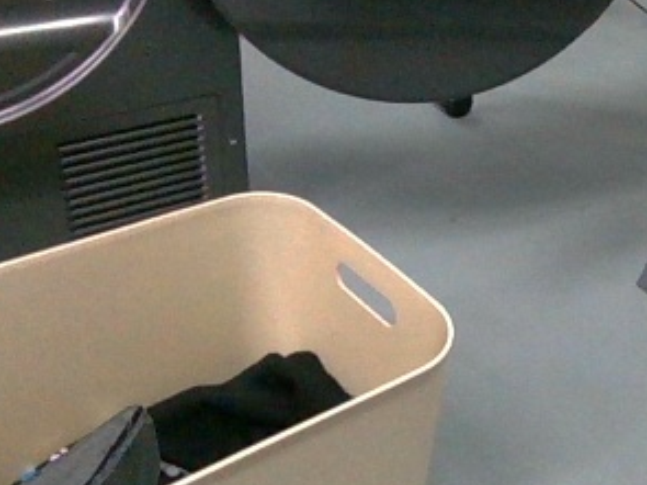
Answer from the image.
> Not the pixel distance, the real one: how far is the point at (77, 141) from the point at (29, 86)? In inches, please. Number only.
3
> How much is the distance from the point at (23, 88) to the point at (73, 75)? In inches, please. Number only.
2
> Estimate how far from the lens the point at (77, 141) is. In inches, please. Number only.
37
> Report the depth value at the point at (23, 88). In inches, please. Number only.
35
> Looking at this photo, what's the depth of the point at (29, 86)? In inches, please. Number only.
36
> What distance separates the point at (5, 102) from the camera? In inches, please. Number only.
35
> Would the point at (73, 75) be more than 20 inches from the camera in this shot? True or false?
True
> Nearer to camera: the point at (161, 1), or the point at (305, 220)?
point at (305, 220)
